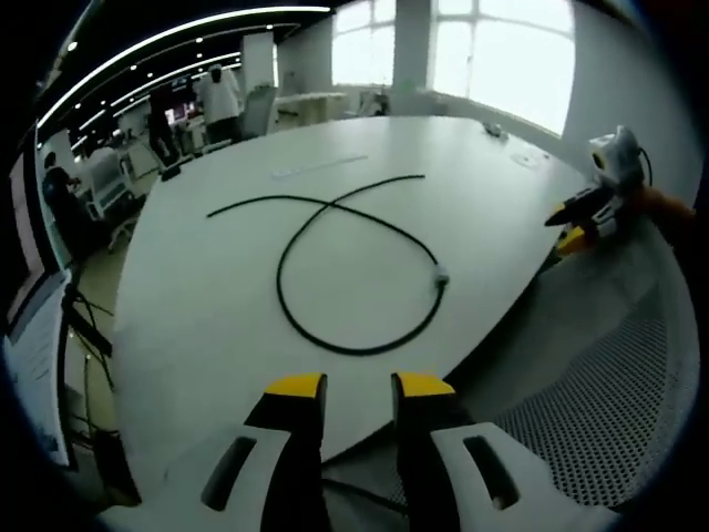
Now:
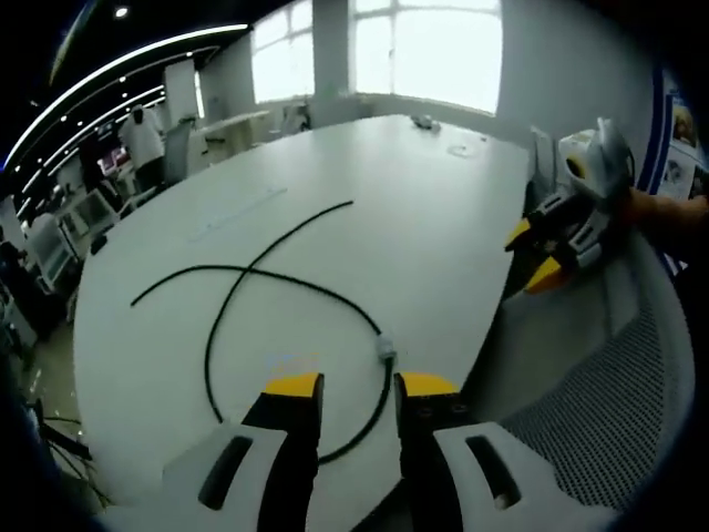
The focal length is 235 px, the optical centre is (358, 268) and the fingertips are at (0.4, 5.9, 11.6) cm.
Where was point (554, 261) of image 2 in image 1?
[580, 229]
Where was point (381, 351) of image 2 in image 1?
[437, 276]
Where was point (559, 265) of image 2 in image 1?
[584, 231]
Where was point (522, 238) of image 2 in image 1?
[558, 217]
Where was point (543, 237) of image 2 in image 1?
[575, 219]
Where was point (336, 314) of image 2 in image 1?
[402, 247]
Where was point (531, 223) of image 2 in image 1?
[565, 205]
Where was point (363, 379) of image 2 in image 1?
[417, 296]
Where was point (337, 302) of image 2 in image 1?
[404, 238]
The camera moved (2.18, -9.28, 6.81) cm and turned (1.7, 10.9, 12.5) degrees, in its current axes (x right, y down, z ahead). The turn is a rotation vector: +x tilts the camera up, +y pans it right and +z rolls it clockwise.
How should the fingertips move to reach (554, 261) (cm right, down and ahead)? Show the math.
Same point in image 1: (580, 229)
Lens distortion: too large to triangulate
Depth ≈ 18.0 cm
Right of the camera ≈ 20.3 cm
Down from the camera ≈ -0.8 cm
Offset = (right, down, depth) - fingertips = (20.3, -0.8, 18.0) - (0.4, 5.9, 11.6) = (19.9, -6.7, 6.4) cm
Is that point where the fingertips would close? no
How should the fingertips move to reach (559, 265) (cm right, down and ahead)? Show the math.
Same point in image 1: (584, 231)
Lens distortion: too large to triangulate
Depth ≈ 17.2 cm
Right of the camera ≈ 20.4 cm
Down from the camera ≈ -0.4 cm
Offset = (right, down, depth) - fingertips = (20.4, -0.4, 17.2) - (0.4, 5.9, 11.6) = (20.0, -6.3, 5.6) cm
Is that point where the fingertips would close? no
